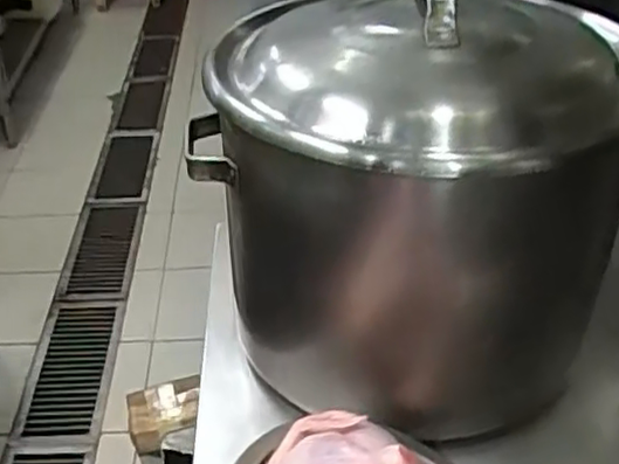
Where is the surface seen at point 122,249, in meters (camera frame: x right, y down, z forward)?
(-0.584, 0.055, 2.357)

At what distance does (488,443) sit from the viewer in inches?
28.90

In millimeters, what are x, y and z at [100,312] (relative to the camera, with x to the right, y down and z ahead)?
(-593, 229, 2133)

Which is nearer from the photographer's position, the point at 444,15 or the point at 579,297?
the point at 444,15

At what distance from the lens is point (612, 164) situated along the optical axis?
2.084ft

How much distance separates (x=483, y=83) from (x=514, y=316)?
0.231 metres

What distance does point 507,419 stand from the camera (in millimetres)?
749

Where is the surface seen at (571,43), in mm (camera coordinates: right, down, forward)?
(222, -160, 676)

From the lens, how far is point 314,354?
79.6cm

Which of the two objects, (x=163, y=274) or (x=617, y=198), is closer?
(x=617, y=198)

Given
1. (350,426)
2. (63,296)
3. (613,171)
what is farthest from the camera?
(63,296)

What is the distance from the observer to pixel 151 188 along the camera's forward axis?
8.264ft

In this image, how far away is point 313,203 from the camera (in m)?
0.616

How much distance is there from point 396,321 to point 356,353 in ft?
0.180

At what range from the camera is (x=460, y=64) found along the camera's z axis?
2.091 feet

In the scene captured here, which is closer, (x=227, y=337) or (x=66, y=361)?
(x=227, y=337)

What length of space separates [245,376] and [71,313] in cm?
142.1

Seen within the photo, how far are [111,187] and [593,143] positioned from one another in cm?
218.4

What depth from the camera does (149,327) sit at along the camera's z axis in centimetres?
205.9

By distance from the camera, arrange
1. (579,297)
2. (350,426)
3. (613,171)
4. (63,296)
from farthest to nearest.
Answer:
1. (63,296)
2. (579,297)
3. (613,171)
4. (350,426)

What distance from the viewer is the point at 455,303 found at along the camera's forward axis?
0.740 m

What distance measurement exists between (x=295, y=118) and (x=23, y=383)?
4.948 ft

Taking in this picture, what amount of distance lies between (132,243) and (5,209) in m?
0.436
